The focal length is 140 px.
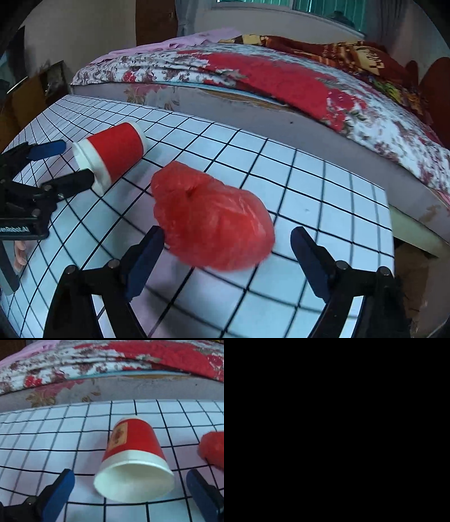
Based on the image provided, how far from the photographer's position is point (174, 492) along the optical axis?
13.8 centimetres

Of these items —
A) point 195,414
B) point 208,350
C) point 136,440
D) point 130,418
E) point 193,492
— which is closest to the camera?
point 193,492

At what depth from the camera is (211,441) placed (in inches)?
5.22

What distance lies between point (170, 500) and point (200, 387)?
0.291 metres

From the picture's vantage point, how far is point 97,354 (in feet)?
0.998

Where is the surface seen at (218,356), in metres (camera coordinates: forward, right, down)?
(0.285, 0.303, -0.224)

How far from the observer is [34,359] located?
32.8 cm

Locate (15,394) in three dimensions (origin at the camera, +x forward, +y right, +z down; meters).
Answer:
(0.334, -0.286, -0.104)

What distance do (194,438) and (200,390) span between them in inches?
7.14

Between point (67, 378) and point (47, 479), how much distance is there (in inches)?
9.31

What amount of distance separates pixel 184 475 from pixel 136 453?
9.0 centimetres

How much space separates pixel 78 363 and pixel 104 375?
7.3 centimetres

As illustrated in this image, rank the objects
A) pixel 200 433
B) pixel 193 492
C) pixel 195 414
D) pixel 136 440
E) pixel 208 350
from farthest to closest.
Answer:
1. pixel 208 350
2. pixel 195 414
3. pixel 200 433
4. pixel 136 440
5. pixel 193 492

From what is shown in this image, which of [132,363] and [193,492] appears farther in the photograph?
[132,363]

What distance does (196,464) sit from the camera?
15.8cm

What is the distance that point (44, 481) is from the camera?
16.6cm

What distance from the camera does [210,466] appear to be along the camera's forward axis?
0.490 feet

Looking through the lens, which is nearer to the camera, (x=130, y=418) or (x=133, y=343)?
(x=130, y=418)

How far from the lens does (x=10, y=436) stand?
0.791 feet

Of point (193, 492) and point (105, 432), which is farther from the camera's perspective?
point (105, 432)

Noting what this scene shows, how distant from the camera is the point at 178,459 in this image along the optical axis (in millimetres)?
168

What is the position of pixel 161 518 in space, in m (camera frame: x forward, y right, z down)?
(0.120, 0.048, 0.090)

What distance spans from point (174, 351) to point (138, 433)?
29.7 centimetres
